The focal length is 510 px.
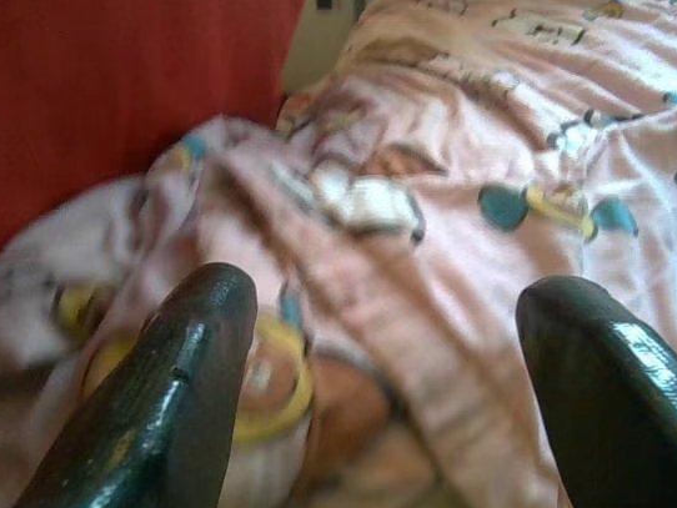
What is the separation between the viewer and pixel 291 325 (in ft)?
0.98

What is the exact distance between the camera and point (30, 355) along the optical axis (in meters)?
0.32

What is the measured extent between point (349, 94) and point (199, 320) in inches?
28.03

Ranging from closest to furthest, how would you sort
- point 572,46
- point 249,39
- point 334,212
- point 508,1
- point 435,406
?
point 435,406 < point 334,212 < point 249,39 < point 572,46 < point 508,1

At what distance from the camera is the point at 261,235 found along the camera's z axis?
1.138 feet

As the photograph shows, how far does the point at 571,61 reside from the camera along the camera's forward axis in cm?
80.8

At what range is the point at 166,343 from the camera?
70mm

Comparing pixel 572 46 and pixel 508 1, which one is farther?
pixel 508 1

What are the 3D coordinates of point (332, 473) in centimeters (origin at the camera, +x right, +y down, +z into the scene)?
(-0.4, 13.0, 29.1)

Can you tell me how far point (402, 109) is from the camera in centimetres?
68.4

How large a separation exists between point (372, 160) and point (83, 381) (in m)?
0.38

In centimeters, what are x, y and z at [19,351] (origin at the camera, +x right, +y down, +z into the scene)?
(-20.0, 6.1, 31.4)

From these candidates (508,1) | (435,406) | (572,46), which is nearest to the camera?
(435,406)

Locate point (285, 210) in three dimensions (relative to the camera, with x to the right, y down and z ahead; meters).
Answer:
(-0.038, -0.030, 0.357)

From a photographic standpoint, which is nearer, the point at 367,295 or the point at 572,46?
the point at 367,295

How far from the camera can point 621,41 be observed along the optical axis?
2.985 feet

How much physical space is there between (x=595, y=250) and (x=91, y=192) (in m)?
0.42

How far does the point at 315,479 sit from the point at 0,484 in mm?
188

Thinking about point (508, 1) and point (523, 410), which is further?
point (508, 1)

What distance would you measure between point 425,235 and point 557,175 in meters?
0.19

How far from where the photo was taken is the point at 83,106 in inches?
14.35

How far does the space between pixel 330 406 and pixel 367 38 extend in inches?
34.85

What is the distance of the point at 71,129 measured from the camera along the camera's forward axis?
36.6 cm
